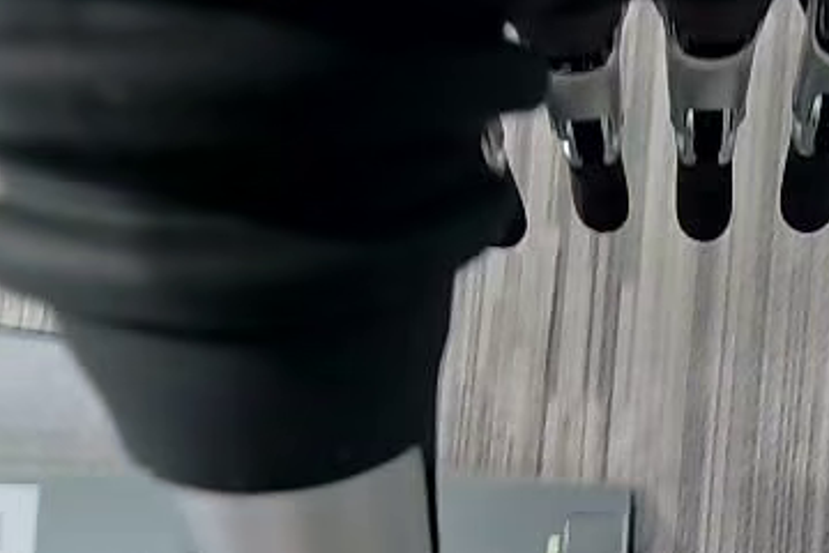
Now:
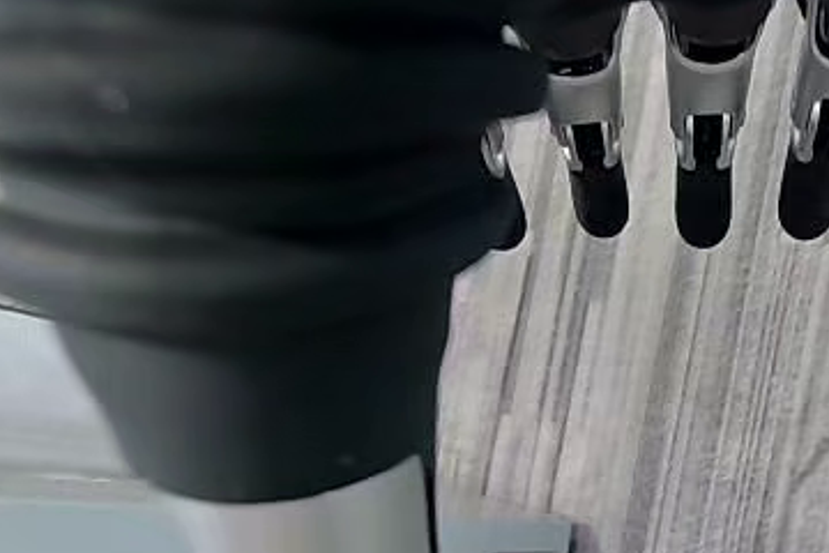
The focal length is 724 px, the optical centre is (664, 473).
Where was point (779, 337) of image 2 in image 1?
[809, 295]
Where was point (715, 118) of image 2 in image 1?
on the gripper
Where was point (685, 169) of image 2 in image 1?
on the gripper
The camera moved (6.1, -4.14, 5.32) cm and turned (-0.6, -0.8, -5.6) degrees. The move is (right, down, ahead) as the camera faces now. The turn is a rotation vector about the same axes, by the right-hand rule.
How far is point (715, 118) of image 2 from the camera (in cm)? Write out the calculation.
In image 1: it moves with the camera, so can't triangulate
Depth ≈ 14.7 cm
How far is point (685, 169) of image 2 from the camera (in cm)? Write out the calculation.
In image 1: it moves with the camera, so can't triangulate
Depth ≈ 16.1 cm
